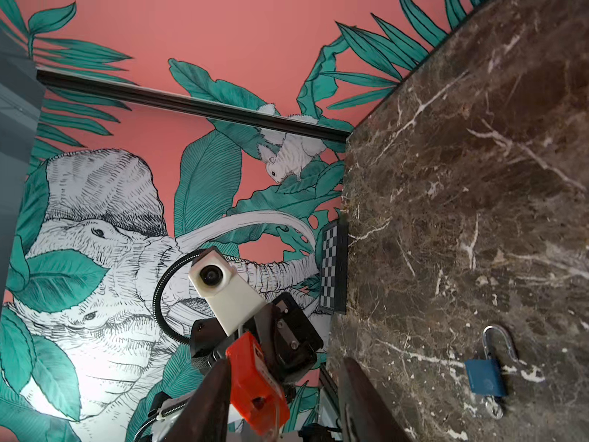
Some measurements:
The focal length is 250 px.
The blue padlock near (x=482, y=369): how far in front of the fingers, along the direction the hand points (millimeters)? I'd say 127 mm.
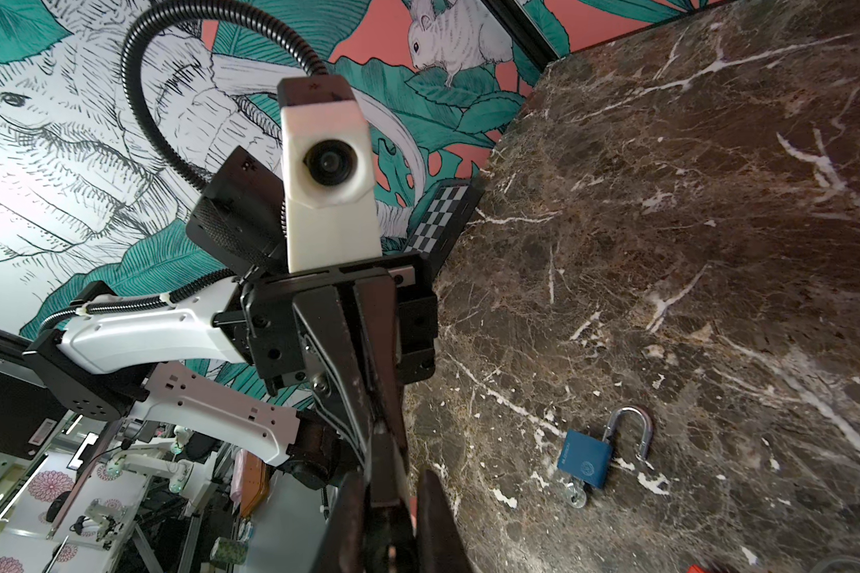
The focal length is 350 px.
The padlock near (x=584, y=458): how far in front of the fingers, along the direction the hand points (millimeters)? I'd say 141 mm.
